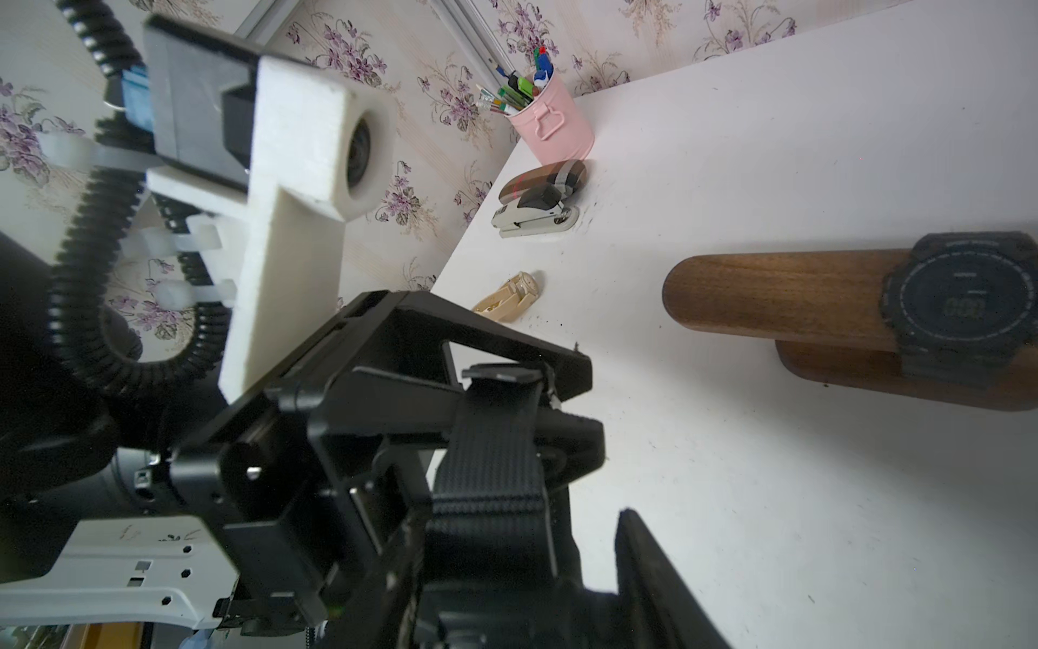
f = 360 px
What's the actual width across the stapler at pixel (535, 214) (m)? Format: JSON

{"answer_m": 0.068}

